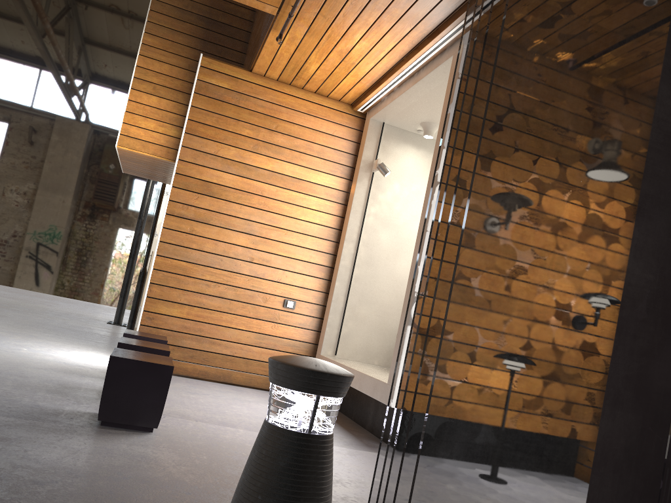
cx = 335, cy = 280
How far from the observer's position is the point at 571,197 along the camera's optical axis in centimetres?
149

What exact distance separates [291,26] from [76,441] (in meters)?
3.49

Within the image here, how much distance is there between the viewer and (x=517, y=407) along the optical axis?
1.44 metres

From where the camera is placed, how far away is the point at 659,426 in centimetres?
157

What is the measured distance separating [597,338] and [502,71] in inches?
28.5

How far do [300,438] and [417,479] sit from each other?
0.43 metres

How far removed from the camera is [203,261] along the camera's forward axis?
5600 mm

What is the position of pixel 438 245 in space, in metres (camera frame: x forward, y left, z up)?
(1.52, -0.27, 0.09)

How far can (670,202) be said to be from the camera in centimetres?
159

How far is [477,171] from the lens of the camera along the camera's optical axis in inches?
55.4

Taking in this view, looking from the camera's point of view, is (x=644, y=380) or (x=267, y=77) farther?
(x=267, y=77)

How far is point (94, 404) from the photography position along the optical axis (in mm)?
3648

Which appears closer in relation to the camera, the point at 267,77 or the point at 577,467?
the point at 577,467

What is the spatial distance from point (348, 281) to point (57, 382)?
2.82 m

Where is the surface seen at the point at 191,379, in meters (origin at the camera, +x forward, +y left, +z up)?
(5.52, 1.37, -0.94)

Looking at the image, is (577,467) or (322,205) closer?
(577,467)

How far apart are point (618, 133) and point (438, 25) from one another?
3065 mm

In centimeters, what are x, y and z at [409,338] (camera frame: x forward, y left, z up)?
(155, -20, -16)

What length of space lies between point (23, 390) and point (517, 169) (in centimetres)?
340

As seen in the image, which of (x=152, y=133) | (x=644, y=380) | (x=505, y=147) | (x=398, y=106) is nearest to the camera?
(x=505, y=147)

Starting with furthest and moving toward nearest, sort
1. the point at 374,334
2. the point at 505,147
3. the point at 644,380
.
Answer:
the point at 374,334, the point at 644,380, the point at 505,147

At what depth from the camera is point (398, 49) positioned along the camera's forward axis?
4.67 metres

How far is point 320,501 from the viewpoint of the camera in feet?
5.48
